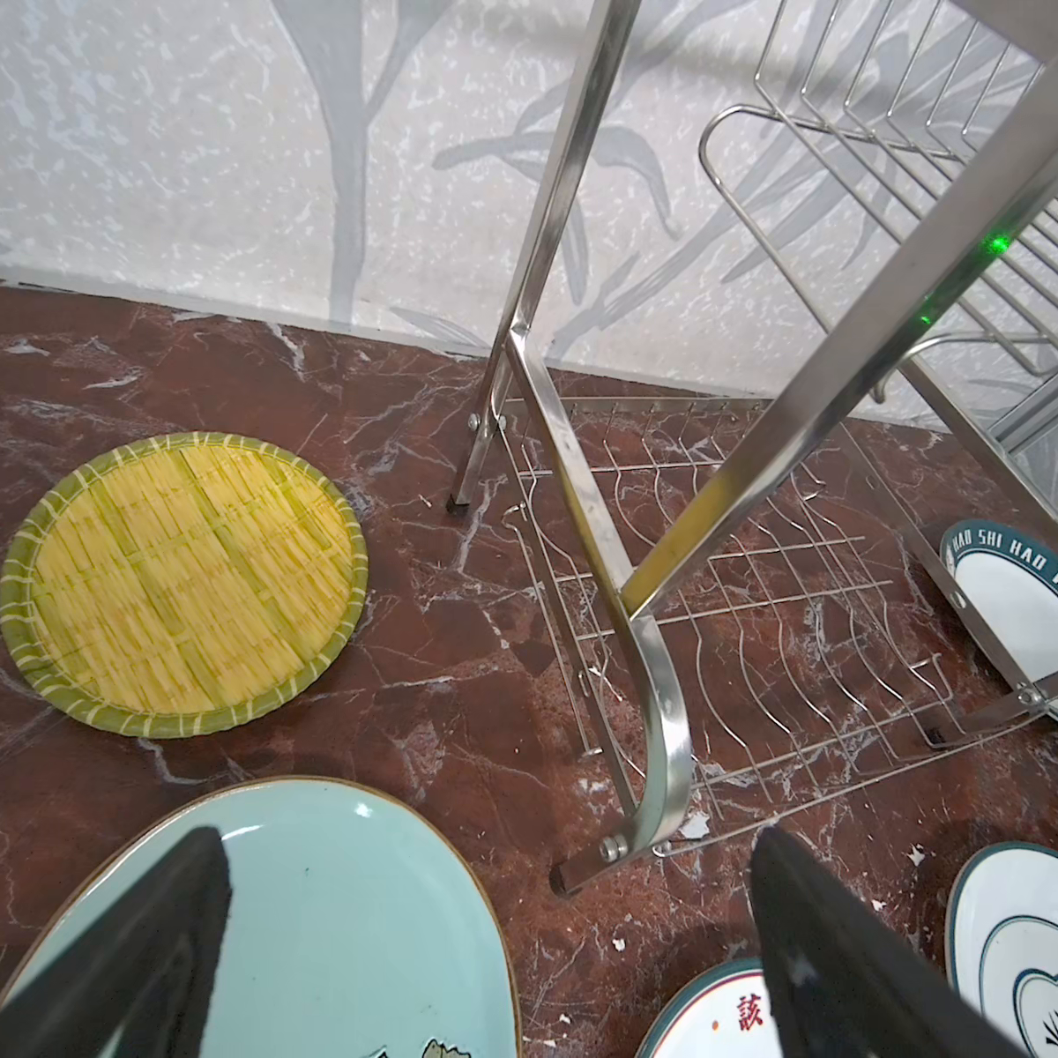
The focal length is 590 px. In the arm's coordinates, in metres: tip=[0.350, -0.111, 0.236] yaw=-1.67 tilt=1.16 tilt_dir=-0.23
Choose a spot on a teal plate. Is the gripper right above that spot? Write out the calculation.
Teal plate: at (361, 964)
Going straight down, the gripper lands at: (344, 979)
Error right in the picture ≈ 0.005 m
Error up in the picture ≈ 0.006 m
Picture right, in the arm's axes = (cos(yaw), sin(yaw)) = (cos(-1.67), sin(-1.67)) = (-0.099, -0.995)
Picture up, in the arm's axes = (-sin(yaw), cos(yaw)) = (0.995, -0.099)
Move = error right × picture right + error up × picture up = 0.005 × (-0.099, -0.995) + 0.006 × (0.995, -0.099) = (0.005, -0.006) m
Target = tip + move = (0.350, -0.111) + (0.005, -0.006) = (0.355, -0.117) m
Length of the move = √(0.005² + (-0.006)²) = 0.008 m
Lined up (within 0.02 m)? 0.008 < 0.02, so yes
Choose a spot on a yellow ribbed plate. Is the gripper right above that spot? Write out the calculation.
Yellow ribbed plate: at (184, 575)
Going straight down, the gripper lands at: (344, 979)
Error right in the picture ≈ -0.116 m
Error up in the picture ≈ 0.173 m
Picture right, in the arm's axes = (cos(yaw), sin(yaw)) = (cos(-1.67), sin(-1.67)) = (-0.099, -0.995)
Picture up, in the arm's axes = (-sin(yaw), cos(yaw)) = (0.995, -0.099)
Move = error right × picture right + error up × picture up = -0.116 × (-0.099, -0.995) + 0.173 × (0.995, -0.099) = (0.184, 0.098) m
Target = tip + move = (0.350, -0.111) + (0.184, 0.098) = (0.534, -0.013) m
Length of the move = √(0.184² + 0.098²) = 0.208 m
Lined up (within 0.02 m)? 0.208 ≥ 0.02, so no
